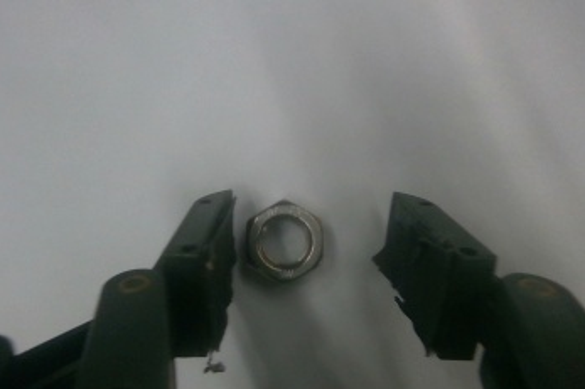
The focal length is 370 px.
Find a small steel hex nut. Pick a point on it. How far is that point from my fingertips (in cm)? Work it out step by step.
Where the fingertips would meet: at (303, 222), depth ≈ 11.2 cm
Small steel hex nut: at (284, 271), depth ≈ 10.9 cm
Ahead = object depth - fingertip depth = 10.9 - 11.2 = -0.3 cm
Right of the fingertips ≈ -0.6 cm
Down from the fingertips ≈ 1.4 cm
Distance = √(ahead² + right² + down²) = √((-0.3)² + (-0.6)² + 1.4²) = 1.6 cm
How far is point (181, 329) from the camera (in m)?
0.071
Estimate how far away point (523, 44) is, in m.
0.117
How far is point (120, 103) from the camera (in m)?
0.119
